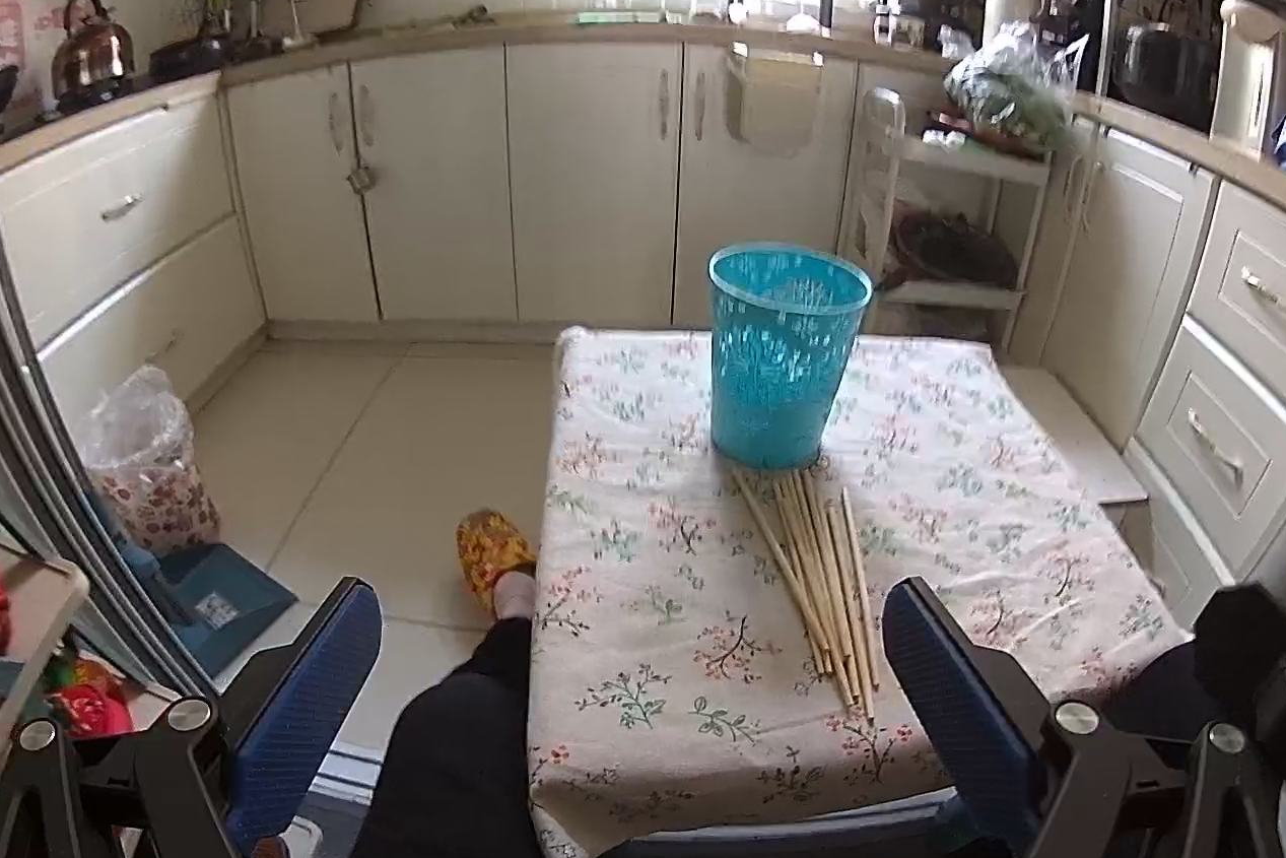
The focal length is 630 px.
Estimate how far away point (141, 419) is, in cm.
79.9
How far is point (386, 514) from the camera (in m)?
1.050
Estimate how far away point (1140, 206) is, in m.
0.712
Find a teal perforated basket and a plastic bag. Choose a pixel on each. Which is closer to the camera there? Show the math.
Teal perforated basket: at (793, 314), depth ≈ 42.6 cm
Plastic bag: at (133, 442), depth ≈ 78.7 cm
Comparison: 42.6 < 78.7
Answer: teal perforated basket
